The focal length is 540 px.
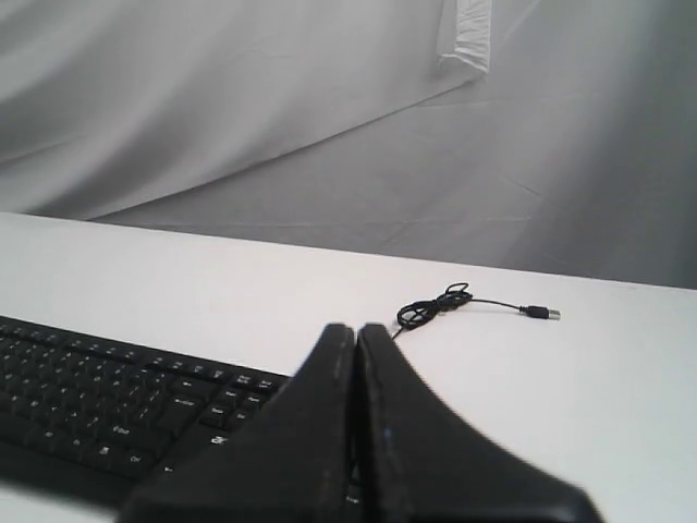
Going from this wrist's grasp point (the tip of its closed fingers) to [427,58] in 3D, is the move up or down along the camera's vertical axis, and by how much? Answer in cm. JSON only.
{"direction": "up", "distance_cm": 38.3}

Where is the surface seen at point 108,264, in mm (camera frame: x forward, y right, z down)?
(688, -305, 30)

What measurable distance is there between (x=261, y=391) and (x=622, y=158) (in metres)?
0.855

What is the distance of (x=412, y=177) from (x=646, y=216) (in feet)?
1.477

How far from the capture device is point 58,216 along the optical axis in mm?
1380

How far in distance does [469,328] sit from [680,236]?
27.32 inches

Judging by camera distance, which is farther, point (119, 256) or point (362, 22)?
point (362, 22)

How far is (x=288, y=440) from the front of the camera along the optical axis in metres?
0.069

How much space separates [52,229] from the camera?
807mm

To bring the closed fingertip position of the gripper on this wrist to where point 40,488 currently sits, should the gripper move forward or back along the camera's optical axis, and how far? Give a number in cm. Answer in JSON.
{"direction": "forward", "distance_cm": 22.9}

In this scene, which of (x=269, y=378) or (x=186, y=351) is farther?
(x=186, y=351)

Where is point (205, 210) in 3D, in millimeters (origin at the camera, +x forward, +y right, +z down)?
(1301, -345, -71)

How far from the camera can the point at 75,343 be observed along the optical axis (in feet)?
1.557

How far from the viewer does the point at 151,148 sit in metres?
1.247

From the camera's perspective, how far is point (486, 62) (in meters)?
1.010

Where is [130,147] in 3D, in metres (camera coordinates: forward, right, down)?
(1.250, -0.504, -0.214)

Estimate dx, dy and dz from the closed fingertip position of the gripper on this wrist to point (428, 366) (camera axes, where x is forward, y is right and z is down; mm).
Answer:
(365, 71, 80)

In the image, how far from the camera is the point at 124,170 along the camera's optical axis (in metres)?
1.286

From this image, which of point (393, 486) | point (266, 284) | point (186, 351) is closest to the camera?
point (393, 486)

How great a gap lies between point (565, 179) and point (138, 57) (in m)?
0.916

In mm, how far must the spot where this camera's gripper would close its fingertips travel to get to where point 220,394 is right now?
317

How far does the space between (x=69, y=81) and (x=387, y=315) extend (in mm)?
1024

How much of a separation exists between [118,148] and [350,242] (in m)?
0.578

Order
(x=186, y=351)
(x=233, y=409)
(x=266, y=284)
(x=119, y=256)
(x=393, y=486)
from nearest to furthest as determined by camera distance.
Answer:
(x=393, y=486) < (x=233, y=409) < (x=186, y=351) < (x=266, y=284) < (x=119, y=256)

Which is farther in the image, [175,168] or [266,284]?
[175,168]

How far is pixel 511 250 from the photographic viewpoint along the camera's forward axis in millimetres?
1120

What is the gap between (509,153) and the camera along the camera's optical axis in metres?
1.061
